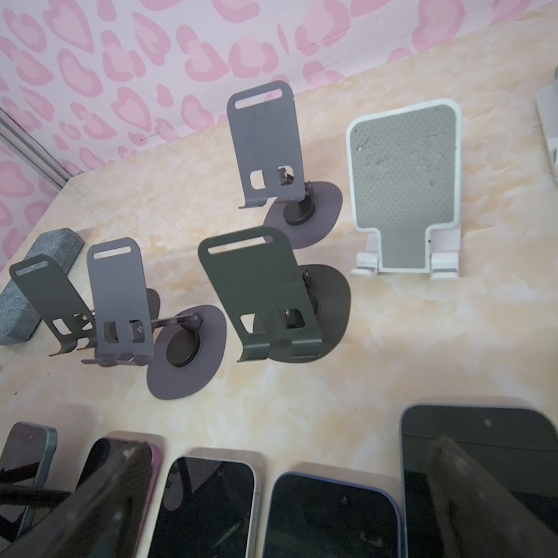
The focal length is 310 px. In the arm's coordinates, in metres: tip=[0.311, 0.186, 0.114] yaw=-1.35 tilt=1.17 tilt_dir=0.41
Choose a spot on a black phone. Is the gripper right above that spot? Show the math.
Black phone: pixel (510, 438)
Where the gripper would land: (360, 492)
Offset right in the picture ≈ 0.076 m
Offset up in the picture ≈ 0.017 m
Picture right, in the arm's axes = (cos(yaw), sin(yaw)) = (cos(-1.35), sin(-1.35)) = (0.219, -0.976)
Picture up, in the arm's axes = (-sin(yaw), cos(yaw)) = (0.976, 0.219)
Move = offset right × picture right + offset up × picture up = 0.076 × (0.219, -0.976) + 0.017 × (0.976, 0.219) = (0.033, -0.070) m
Target = tip + move = (0.311, 0.186) + (0.033, -0.070) = (0.344, 0.116) m
Length of the move = √(0.033² + (-0.070)²) = 0.077 m
Lined up (within 0.02 m)? 0.077 ≥ 0.02, so no
